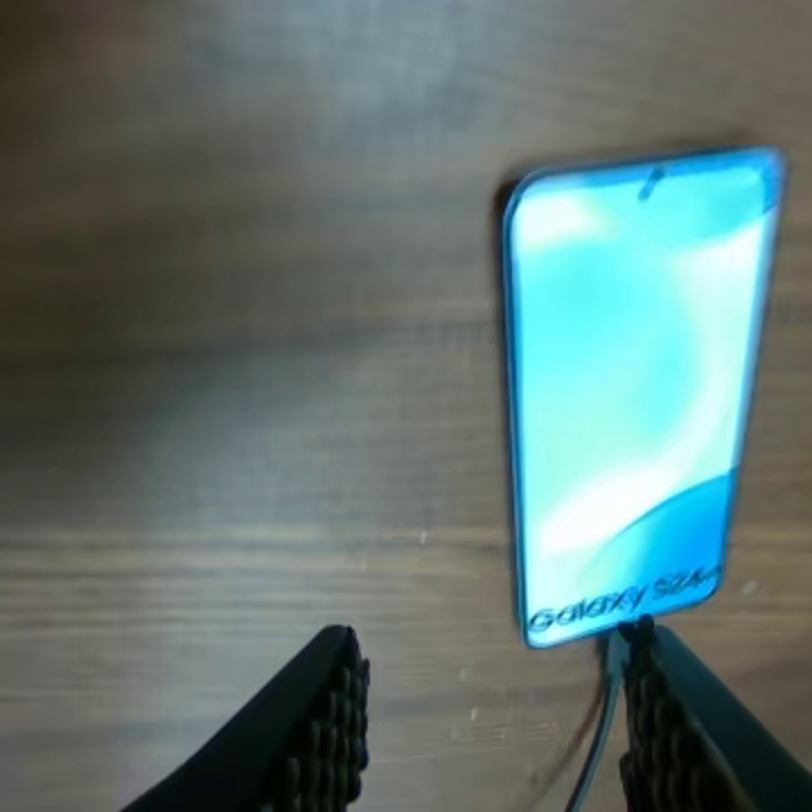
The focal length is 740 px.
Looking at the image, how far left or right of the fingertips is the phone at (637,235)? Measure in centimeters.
Maybe 4.1 centimeters right.
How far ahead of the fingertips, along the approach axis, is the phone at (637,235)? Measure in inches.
4.4 inches more.
